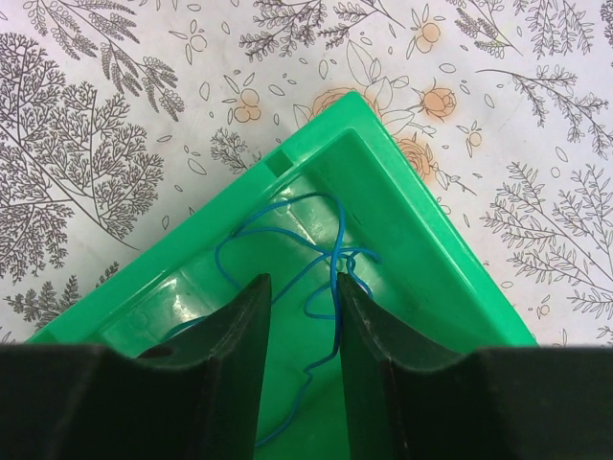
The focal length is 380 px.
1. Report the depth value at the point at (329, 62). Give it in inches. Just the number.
8
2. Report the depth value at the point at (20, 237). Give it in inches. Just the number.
7
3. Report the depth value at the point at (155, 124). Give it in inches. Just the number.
7
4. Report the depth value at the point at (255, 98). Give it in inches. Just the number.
8
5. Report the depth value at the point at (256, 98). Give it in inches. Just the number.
8
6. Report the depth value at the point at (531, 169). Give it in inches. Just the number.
9
